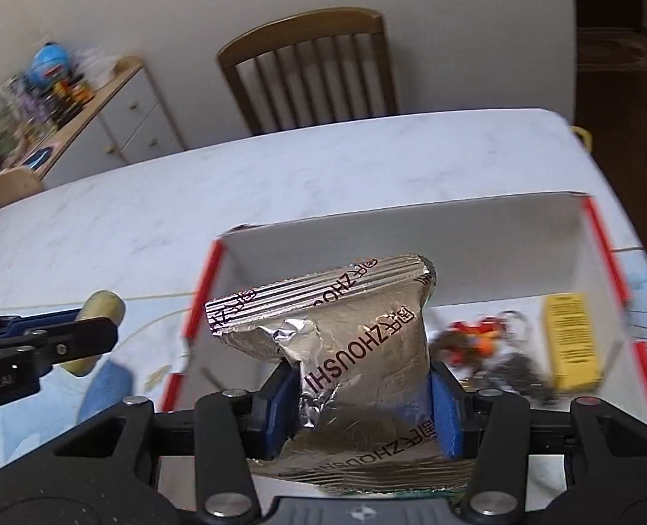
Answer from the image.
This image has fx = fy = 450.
Operator: Out of the silver foil packet near (348, 332) and the yellow pack near (572, 344), which is closer in?
Robot: the silver foil packet
Operator: Out of the box near (403, 235) and the spot at (20, 63), which is closer in?
Robot: the box near (403, 235)
Operator: Out of the spot at (498, 18) and the spot at (404, 292), which is closer in?
Robot: the spot at (404, 292)
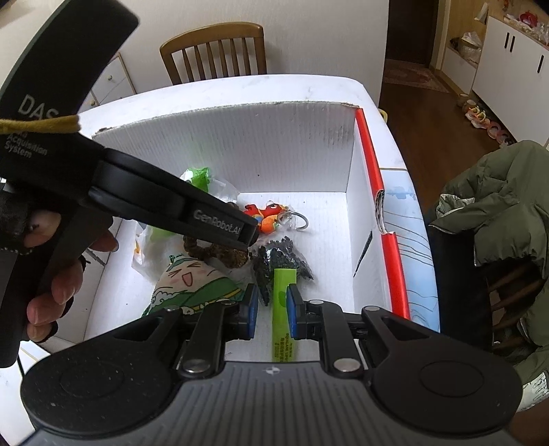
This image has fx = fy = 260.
Operator: Out of the cartoon snack bag near (192, 285) and the open white cardboard box near (247, 137), which is closer in?
Robot: the cartoon snack bag
Operator: Out of the wooden chair near (216, 51) and the black packet near (281, 257), which is closer in?
Robot: the black packet
Operator: Out of the spot at (273, 14) and the spot at (267, 111), which is closer in?
Robot: the spot at (267, 111)
